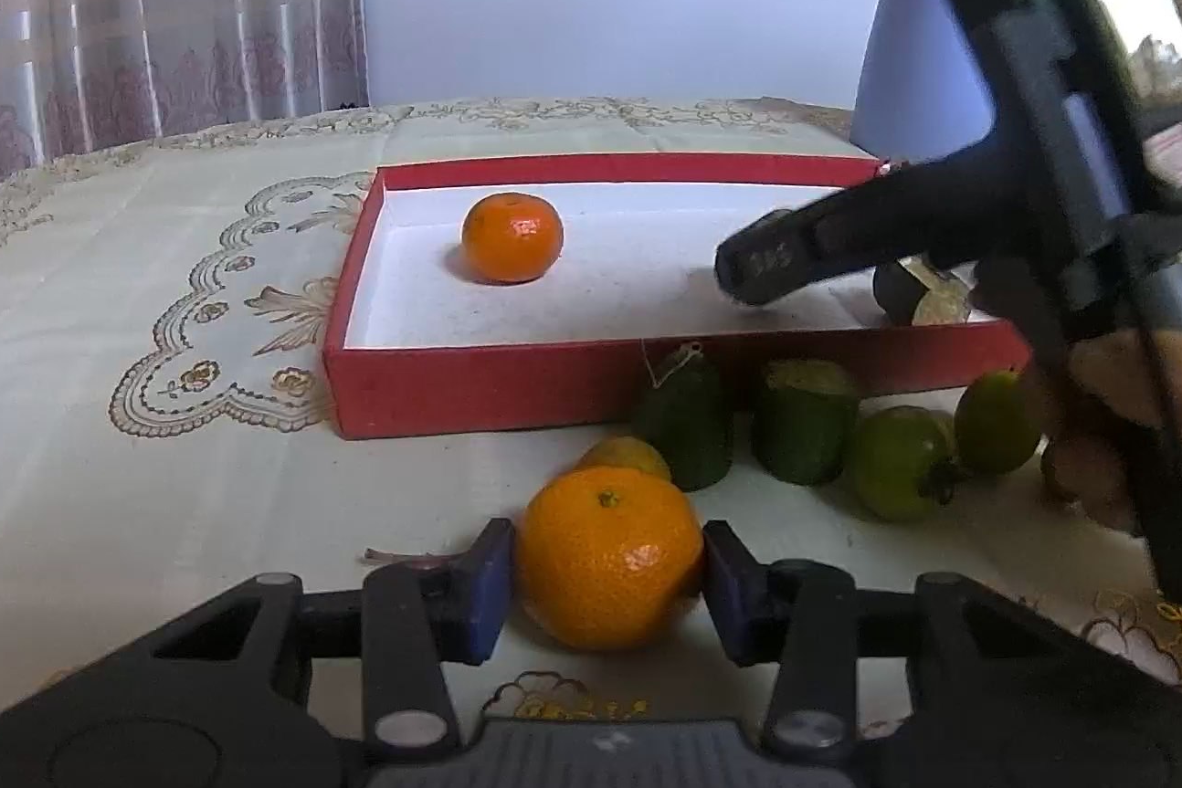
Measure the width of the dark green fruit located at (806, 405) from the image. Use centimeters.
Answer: 3.1 centimeters
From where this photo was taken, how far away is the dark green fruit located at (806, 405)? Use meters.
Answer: 0.193 meters
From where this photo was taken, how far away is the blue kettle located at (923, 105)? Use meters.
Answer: 0.515 meters
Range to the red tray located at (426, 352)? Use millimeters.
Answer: 195 millimeters
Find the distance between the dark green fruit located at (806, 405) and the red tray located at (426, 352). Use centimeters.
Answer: 11.2 centimeters
